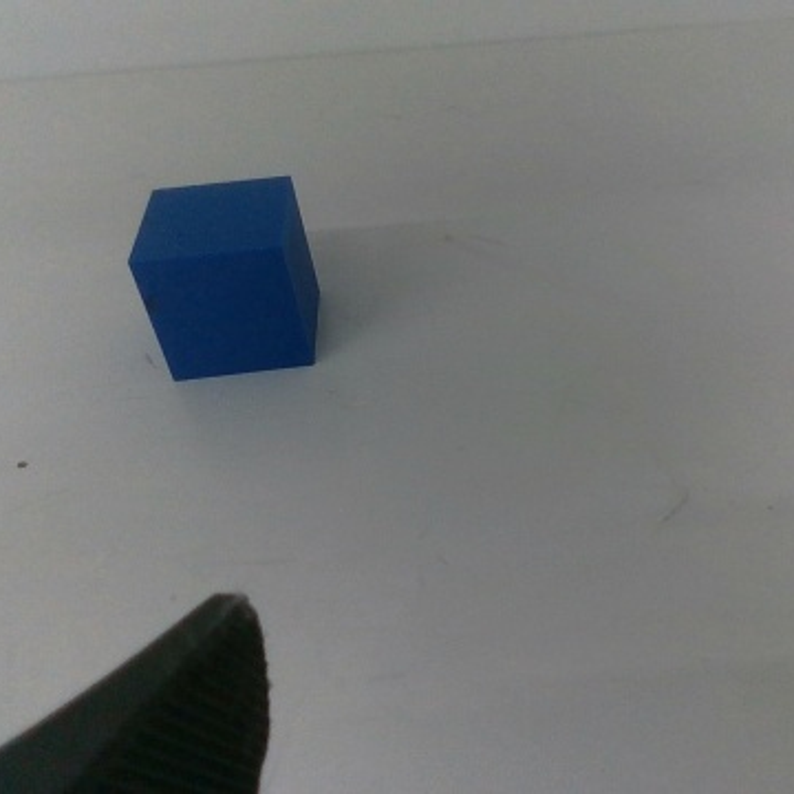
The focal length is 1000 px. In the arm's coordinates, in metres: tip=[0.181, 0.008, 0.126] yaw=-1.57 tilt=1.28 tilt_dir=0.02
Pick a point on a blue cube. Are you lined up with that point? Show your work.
Blue cube: pixel (226, 279)
Going straight down, the gripper lands: below the image
Gap right in the image ≈ -0.112 m
Gap up in the image ≈ 0.220 m
Image right, in the arm's axes = (cos(yaw), sin(yaw)) = (cos(-1.57), sin(-1.57)) = (0.001, -1.000)
Image up, in the arm's axes = (-sin(yaw), cos(yaw)) = (1.000, 0.001)
Move = gap right × image right + gap up × image up = -0.112 × (0.001, -1.000) + 0.220 × (1.000, 0.001) = (0.220, 0.112) m
New position = tip + move = (0.181, 0.008) + (0.220, 0.112) = (0.401, 0.120) m
Distance to move = √(0.220² + 0.112²) = 0.247 m
Lined up (within 0.02 m)? 0.247 ≥ 0.02, so no
